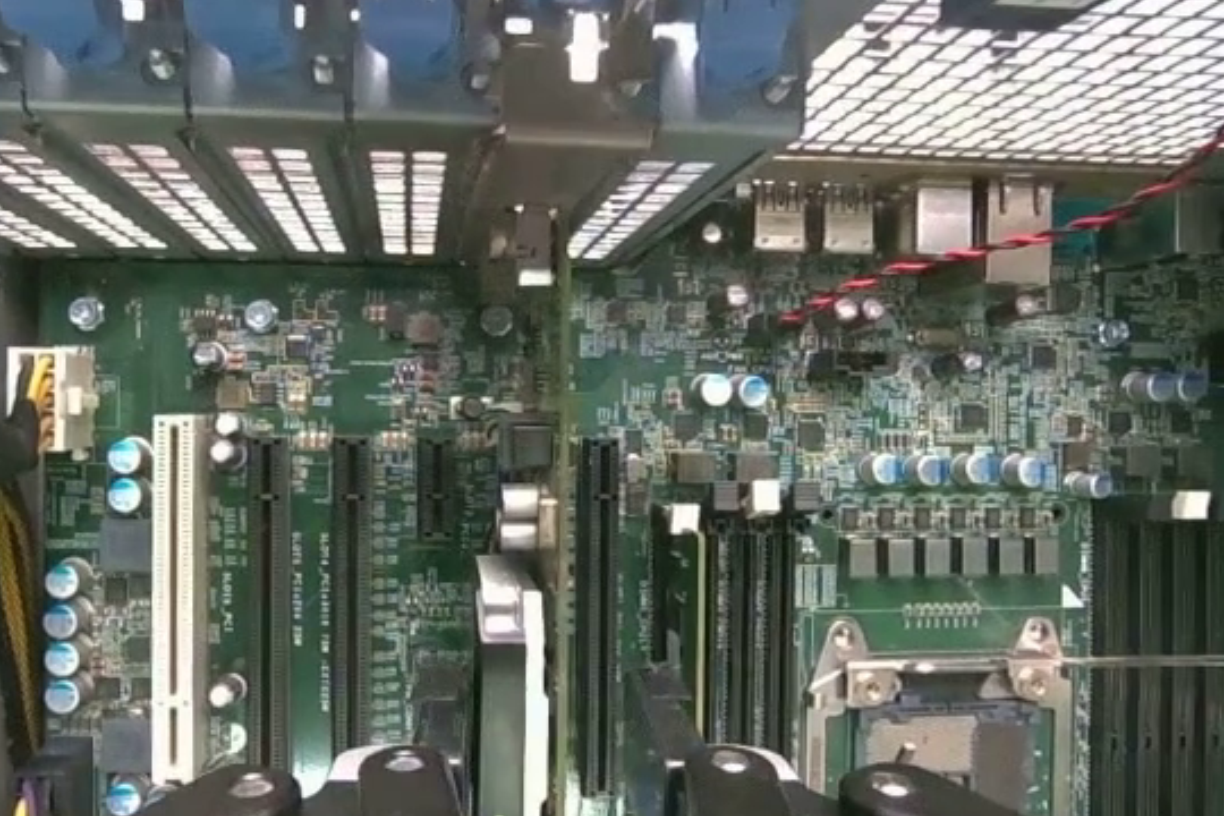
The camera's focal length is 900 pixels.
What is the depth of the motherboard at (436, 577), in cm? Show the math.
Real size ~ 28.0 cm
Edge pixels: (48, 583), (1108, 567)
Apparent size = sqrt((1108 - 48)**2 + (583 - 567)**2) = 1060 px
Depth = focal length * real size / apparent size = 900 * 28.0 / 1060 = 23.8 cm
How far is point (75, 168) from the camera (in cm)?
14.1
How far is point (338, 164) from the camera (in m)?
0.138
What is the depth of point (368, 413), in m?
0.227
